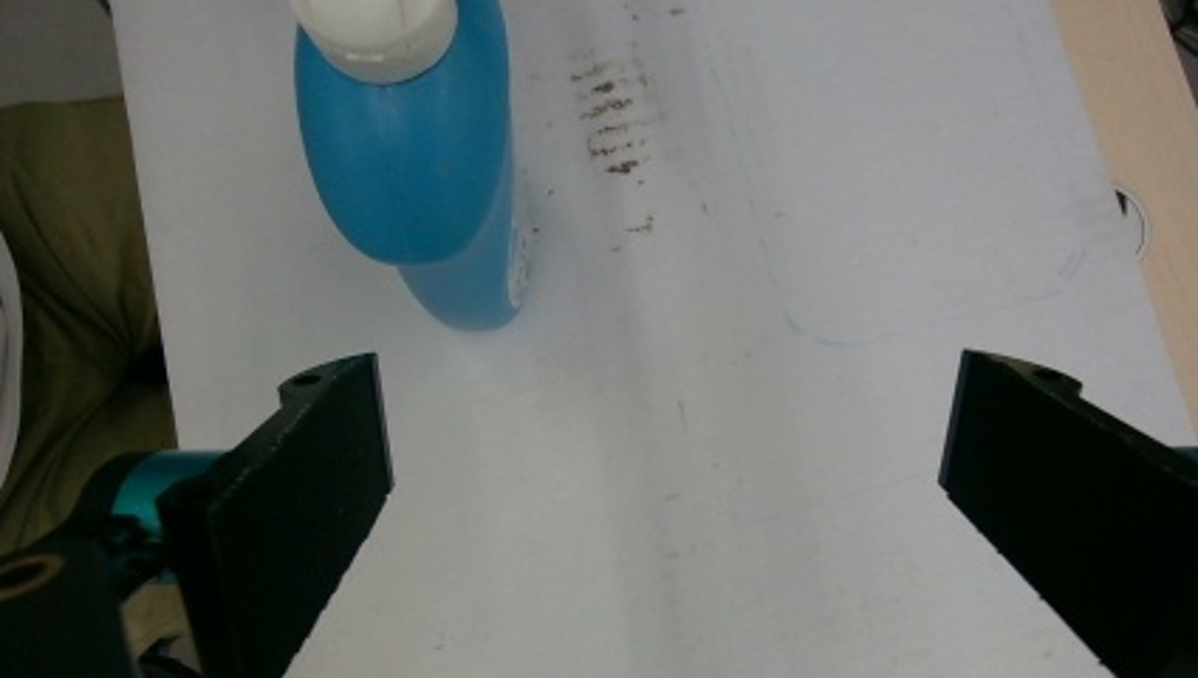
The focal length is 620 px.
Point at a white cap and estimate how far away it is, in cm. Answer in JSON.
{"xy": [385, 38], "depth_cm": 12.5}
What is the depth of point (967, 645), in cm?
29.7
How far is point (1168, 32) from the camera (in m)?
0.372
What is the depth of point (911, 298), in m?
0.319
